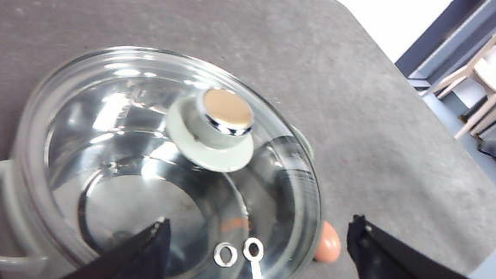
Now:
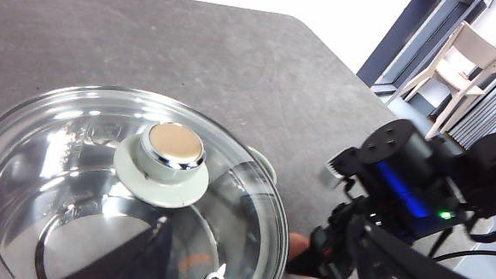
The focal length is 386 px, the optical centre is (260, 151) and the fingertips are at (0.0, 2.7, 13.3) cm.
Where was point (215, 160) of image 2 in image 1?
[254, 132]
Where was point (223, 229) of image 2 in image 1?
[255, 201]
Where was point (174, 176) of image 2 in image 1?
[222, 140]
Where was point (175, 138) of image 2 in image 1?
[227, 103]
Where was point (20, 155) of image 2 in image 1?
[79, 105]
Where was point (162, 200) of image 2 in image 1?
[208, 162]
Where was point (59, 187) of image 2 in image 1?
[105, 143]
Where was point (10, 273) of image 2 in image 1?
[60, 214]
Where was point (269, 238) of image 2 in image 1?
[304, 213]
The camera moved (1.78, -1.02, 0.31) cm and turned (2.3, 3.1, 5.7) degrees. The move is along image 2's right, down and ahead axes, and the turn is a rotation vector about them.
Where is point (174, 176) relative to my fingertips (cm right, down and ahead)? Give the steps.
Match in image 1: (222, 140)
Lens distortion: small
Without the rotation = (222, 140) rotated by (-2.3, -3.1, -5.7) degrees = (201, 160)
Parallax in x = 201 - 174 = 27 px
Pixels from centre = 201 - 260 = -59 px
Depth = (focal length * move right - pixels from centre * move ahead) / parallax = (386 * 1.78 - (-59) * 0.31) / 27 = (687.08 - (-18.29)) / 27 = 705.37 / 27 = 26.1 cm
Right of the camera = (x - centre x) * depth / focal length = (174 - 260) * 26.1 / 386 = -5.8 cm
Down from the camera = (y - centre y) * depth / focal length = (176 - 151) * 26.1 / 386 = 1.7 cm
Offset = (right, down, depth) - fingertips = (-5.8, 1.7, 26.1) - (0.0, 2.7, 13.3) = (-5.8, -1.0, 12.8) cm
Between the fingers? no
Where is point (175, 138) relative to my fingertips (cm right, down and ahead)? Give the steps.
Match in image 1: (227, 103)
Lens distortion: small
Without the rotation = (227, 103) rotated by (-2.3, -3.1, -5.7) degrees = (202, 123)
Parallax in x = 202 - 175 = 27 px
Pixels from centre = 202 - 260 = -58 px
Depth = (focal length * move right - pixels from centre * move ahead) / parallax = (386 * 1.78 - (-58) * 0.31) / 27 = (687.08 - (-17.98)) / 27 = 705.06 / 27 = 26.1 cm
Right of the camera = (x - centre x) * depth / focal length = (175 - 260) * 26.1 / 386 = -5.7 cm
Down from the camera = (y - centre y) * depth / focal length = (138 - 151) * 26.1 / 386 = -0.9 cm
Offset = (right, down, depth) - fingertips = (-5.7, -0.9, 26.1) - (0.0, 2.7, 13.3) = (-5.7, -3.6, 12.8) cm
Between the fingers? no
